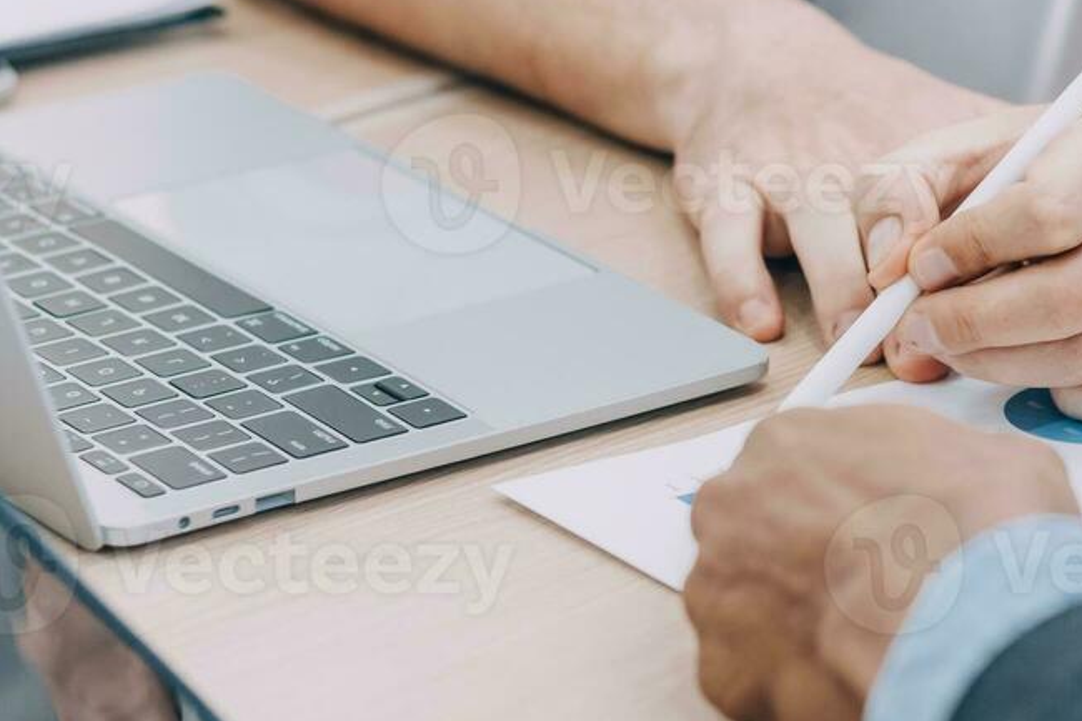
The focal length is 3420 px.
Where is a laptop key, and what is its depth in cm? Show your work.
Position in the image: (172, 268)
Opposite edges: (77, 227), (265, 310)
Size in the image = sqrt((265 - 77)**2 + (310 - 227)**2) = 206 px
Actual size ~ 6.4 cm
Distance from the camera = focal length * actual size / size in the image = 3420 * 6.4 / 206 = 106.3 cm
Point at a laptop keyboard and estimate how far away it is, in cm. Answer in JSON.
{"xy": [172, 348], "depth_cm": 100.9}
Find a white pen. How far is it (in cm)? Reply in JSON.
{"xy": [981, 195], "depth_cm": 99.7}
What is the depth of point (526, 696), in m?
0.86
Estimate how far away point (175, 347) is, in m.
1.01
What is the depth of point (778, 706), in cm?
83.8
